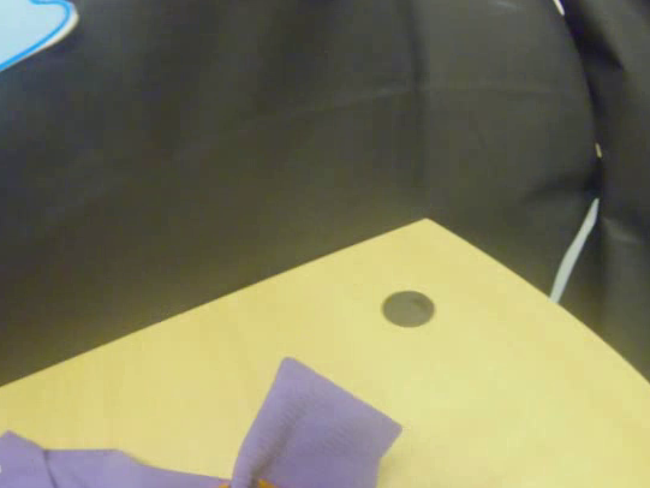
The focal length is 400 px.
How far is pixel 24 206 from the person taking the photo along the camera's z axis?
0.299 meters

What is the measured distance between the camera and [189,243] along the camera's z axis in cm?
41.7

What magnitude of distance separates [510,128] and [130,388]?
0.592 m

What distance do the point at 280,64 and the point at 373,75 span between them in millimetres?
112

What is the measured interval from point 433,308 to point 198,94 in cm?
33.6

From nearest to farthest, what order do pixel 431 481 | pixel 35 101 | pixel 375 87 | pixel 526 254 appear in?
pixel 431 481 → pixel 35 101 → pixel 375 87 → pixel 526 254

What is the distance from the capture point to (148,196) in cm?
36.7

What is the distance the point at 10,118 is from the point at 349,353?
41.3 centimetres

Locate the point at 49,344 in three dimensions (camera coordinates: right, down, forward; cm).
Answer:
(-34.5, 13.1, 37.9)

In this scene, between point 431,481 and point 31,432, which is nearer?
point 431,481

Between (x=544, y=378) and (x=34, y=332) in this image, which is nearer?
(x=544, y=378)

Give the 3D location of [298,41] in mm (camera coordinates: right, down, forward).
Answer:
(-13, -246, 358)

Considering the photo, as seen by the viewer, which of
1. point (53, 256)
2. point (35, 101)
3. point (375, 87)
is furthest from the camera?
point (375, 87)

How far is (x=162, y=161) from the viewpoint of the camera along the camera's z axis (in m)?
0.357

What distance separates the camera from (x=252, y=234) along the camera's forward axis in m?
0.454

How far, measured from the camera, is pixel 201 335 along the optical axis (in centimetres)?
40.4

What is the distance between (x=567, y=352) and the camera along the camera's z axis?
302 mm

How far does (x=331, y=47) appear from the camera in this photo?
0.376 meters

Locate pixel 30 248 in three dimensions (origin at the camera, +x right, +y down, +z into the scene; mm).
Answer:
(-305, -11, 321)

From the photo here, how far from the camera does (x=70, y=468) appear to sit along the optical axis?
228 mm

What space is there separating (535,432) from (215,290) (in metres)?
0.397

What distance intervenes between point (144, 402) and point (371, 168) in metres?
0.403

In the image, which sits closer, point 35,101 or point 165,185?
point 35,101
